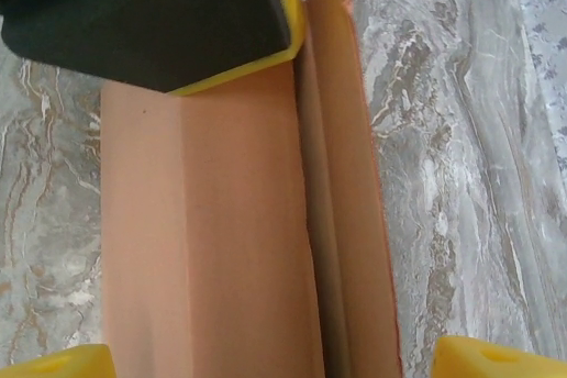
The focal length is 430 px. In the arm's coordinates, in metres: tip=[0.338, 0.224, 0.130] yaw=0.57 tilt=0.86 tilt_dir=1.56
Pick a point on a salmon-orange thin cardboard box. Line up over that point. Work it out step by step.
Salmon-orange thin cardboard box: pixel (249, 300)
Going straight down, the gripper lands at: (247, 355)
Gap right in the image ≈ 0.001 m
Gap up in the image ≈ 0.012 m
Image right, in the arm's axes = (cos(yaw), sin(yaw)) = (cos(0.57), sin(0.57)) = (0.842, 0.540)
Image up, in the arm's axes = (-sin(yaw), cos(yaw)) = (-0.540, 0.842)
Move = gap right · image right + gap up · image up = 0.001 · (0.842, 0.540) + 0.012 · (-0.540, 0.842) = (-0.006, 0.011) m
Goal = tip + move = (0.338, 0.224) + (-0.006, 0.011) = (0.332, 0.235) m
Distance to move = √((-0.006)² + 0.011²) = 0.013 m
Lined up before the move (within 0.02 m)? 0.013 < 0.02, so yes
